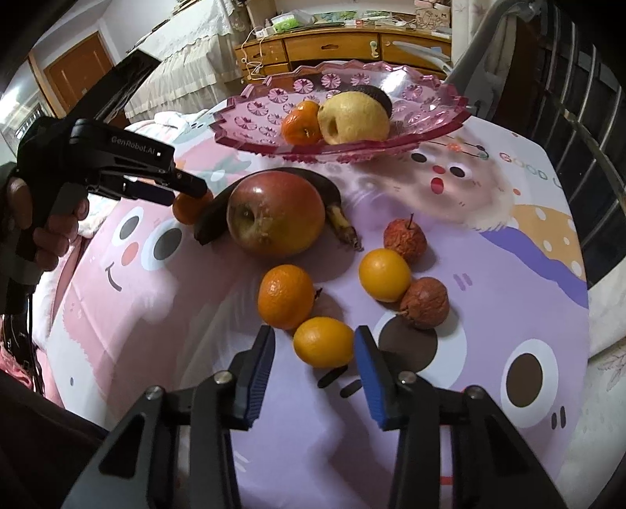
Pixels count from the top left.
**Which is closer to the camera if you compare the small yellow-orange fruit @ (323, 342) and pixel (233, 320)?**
The small yellow-orange fruit @ (323, 342) is in front.

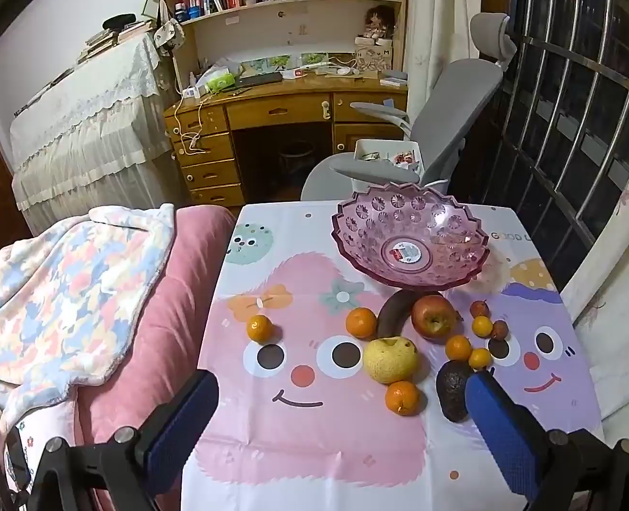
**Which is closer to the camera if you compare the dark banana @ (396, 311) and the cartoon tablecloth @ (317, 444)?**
The cartoon tablecloth is in front.

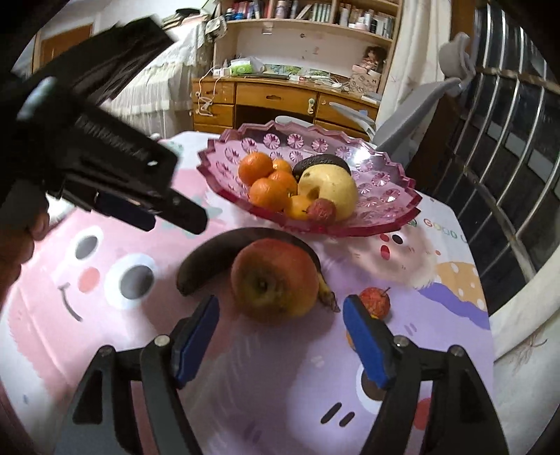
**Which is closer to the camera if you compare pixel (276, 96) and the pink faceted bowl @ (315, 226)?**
The pink faceted bowl @ (315, 226) is in front.

